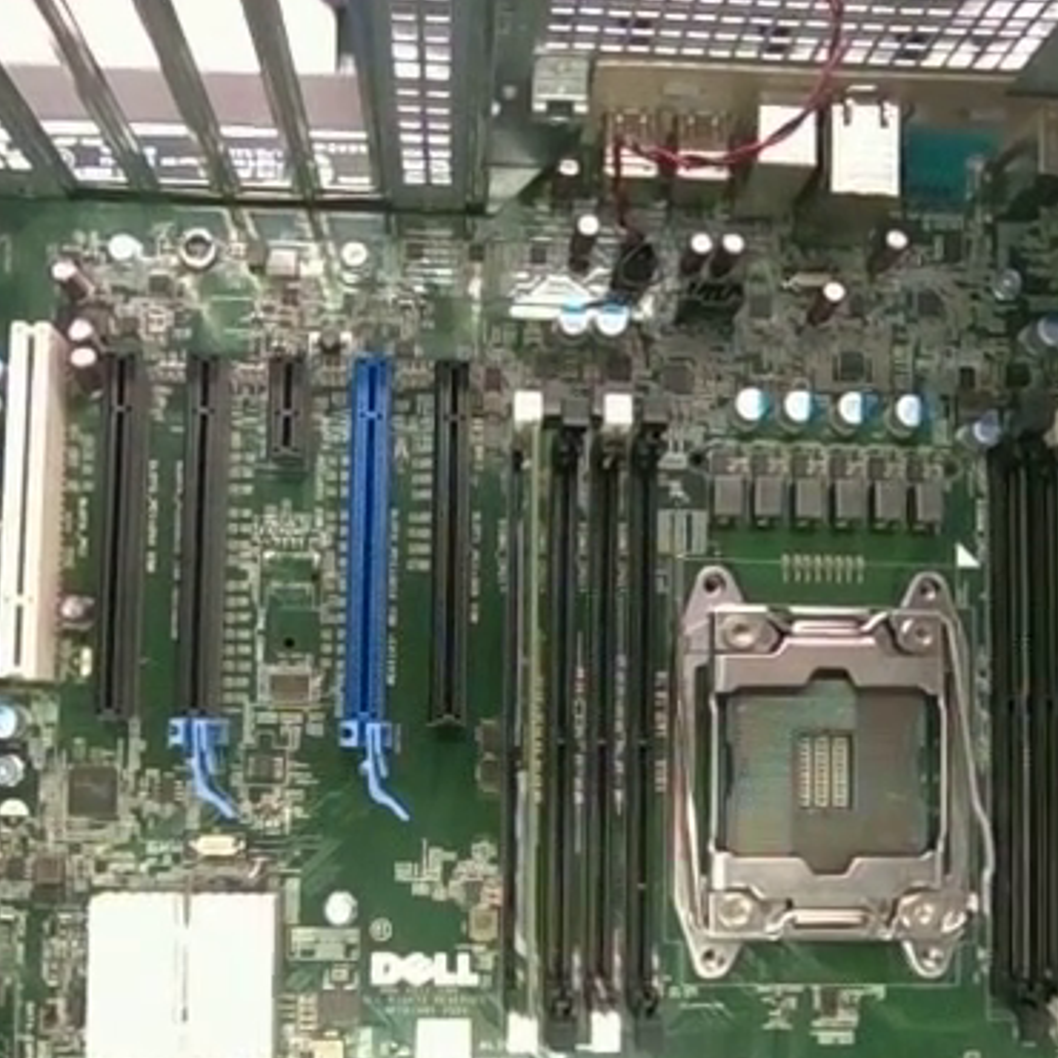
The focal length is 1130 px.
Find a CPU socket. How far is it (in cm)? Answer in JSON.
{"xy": [827, 799], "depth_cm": 28.6}
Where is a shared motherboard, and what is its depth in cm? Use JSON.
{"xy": [559, 633], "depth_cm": 28.6}
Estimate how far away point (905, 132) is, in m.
0.28
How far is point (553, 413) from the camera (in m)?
0.29
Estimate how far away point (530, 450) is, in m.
0.27
